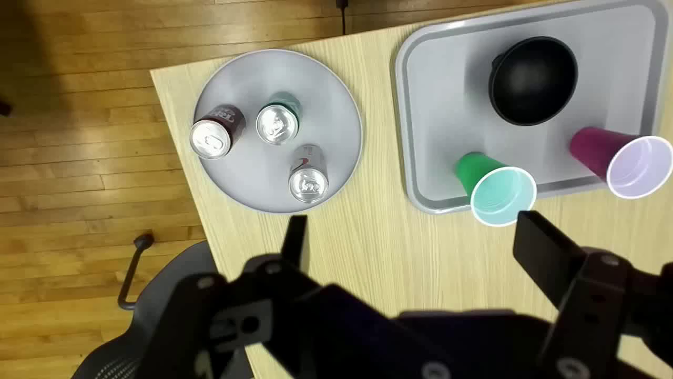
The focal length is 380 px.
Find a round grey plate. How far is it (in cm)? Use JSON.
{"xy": [252, 183], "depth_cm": 64.0}
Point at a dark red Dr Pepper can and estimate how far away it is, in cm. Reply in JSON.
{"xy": [216, 132], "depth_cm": 50.0}
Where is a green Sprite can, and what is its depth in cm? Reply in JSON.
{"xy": [278, 122], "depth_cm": 49.8}
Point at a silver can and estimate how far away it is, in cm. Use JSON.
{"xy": [307, 179], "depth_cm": 53.0}
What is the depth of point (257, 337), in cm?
10.8
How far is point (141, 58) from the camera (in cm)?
123.8
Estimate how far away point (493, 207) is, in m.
0.589
